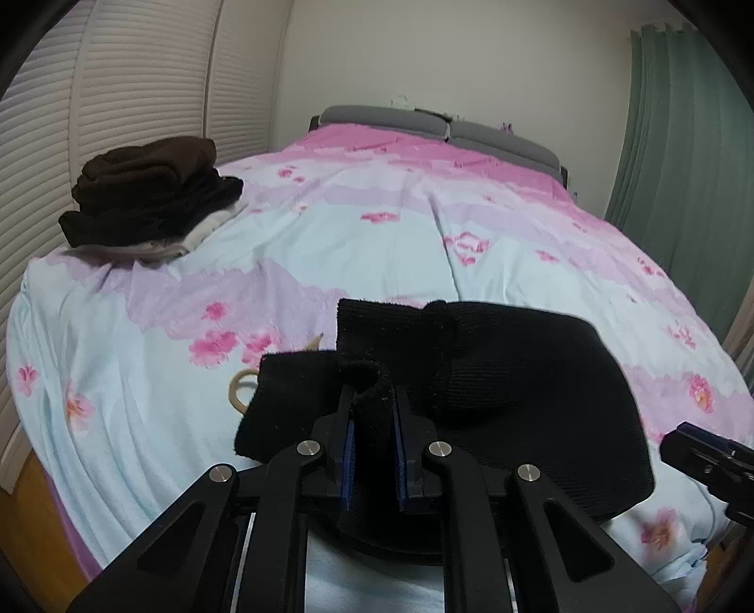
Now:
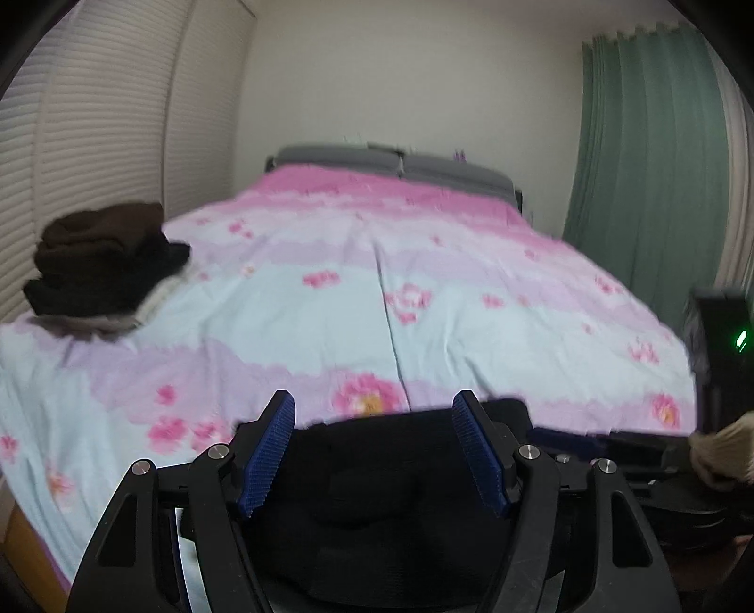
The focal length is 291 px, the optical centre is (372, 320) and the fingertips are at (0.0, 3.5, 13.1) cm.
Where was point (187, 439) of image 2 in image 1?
[237, 351]
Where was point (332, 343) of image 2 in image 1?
[394, 273]
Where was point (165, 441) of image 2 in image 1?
[210, 354]
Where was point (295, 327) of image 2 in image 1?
[355, 256]
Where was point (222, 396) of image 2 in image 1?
[279, 311]
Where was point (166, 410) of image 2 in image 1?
[214, 325]
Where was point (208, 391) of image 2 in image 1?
[264, 305]
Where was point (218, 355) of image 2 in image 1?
[275, 274]
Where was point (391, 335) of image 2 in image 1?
[452, 272]
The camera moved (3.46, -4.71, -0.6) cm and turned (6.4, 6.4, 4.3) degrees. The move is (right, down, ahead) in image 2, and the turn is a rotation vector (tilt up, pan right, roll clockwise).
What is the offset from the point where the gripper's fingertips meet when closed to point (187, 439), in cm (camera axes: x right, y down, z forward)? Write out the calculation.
In image 1: (237, 351)
Lens distortion: too large to triangulate
Depth by eye ~ 19.6 cm
Right of the camera ~ -15.8 cm
Down from the camera ~ 10.2 cm
Offset = (right, down, depth) - fingertips = (-15.8, 10.2, 19.6) - (0.0, 3.5, 13.1) = (-15.8, 6.7, 6.5) cm
Would the fingertips close on that exact spot? no
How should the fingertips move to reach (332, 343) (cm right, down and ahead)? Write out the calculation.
In image 1: (394, 273)
Lens distortion: small
With the camera's turn undone = (394, 273) rotated by (-6.4, -6.4, -4.3) degrees = (359, 306)
Shift in y = 306 - 343 = -37 px
Pixels from centre = 306 - 320 = -14 px
Depth = (focal length * move down - pixels from centre * move ahead) / shift = (291 * (-4.71) - (-14) * (-0.6)) / (-37) = (-1370.61 - 8.4) / (-37) = -1379.01 / (-37) = 37.3 cm
Right of the camera = (x - centre x) * depth / focal length = (332 - 372) * 37.3 / 291 = -5.1 cm
Down from the camera = (y - centre y) * depth / focal length = (343 - 320) * 37.3 / 291 = 2.9 cm
Offset = (right, down, depth) - fingertips = (-5.1, 2.9, 37.3) - (0.0, 3.5, 13.1) = (-5.1, -0.6, 24.2) cm
Would the fingertips close on that exact spot? no
